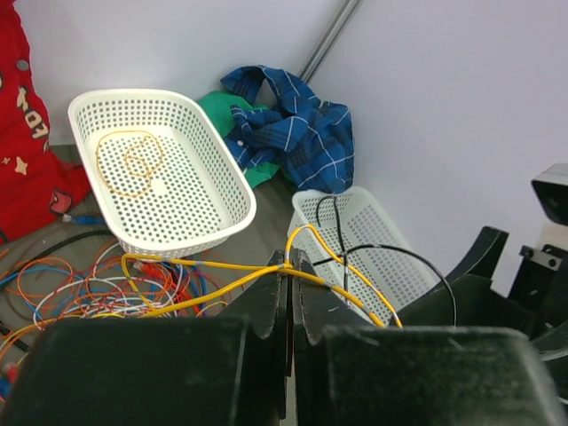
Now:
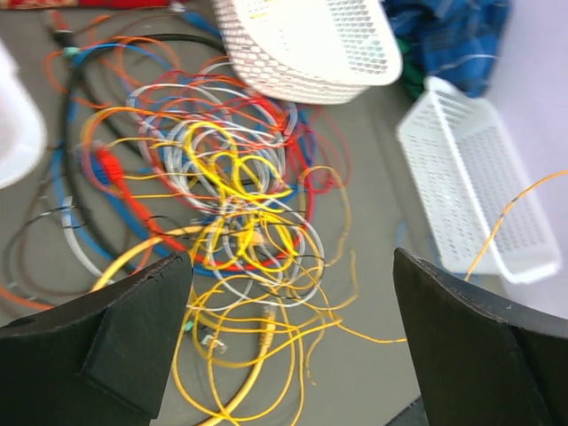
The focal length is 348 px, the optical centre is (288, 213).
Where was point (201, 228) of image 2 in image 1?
hidden
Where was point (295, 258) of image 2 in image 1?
hidden
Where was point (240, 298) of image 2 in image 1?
out of view
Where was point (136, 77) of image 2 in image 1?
[38, 292]
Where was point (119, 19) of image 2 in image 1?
[18, 248]
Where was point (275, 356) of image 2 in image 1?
out of view
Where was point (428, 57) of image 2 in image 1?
[293, 174]
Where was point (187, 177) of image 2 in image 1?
hidden
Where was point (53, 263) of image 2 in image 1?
out of view
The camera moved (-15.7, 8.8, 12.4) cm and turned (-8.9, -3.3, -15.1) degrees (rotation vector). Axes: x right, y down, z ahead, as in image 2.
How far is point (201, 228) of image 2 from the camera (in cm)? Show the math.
In image 1: hidden, so can't triangulate
Estimated depth ≈ 32.9 cm
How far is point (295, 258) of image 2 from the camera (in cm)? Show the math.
In image 1: hidden, so can't triangulate
Estimated depth ≈ 39.8 cm
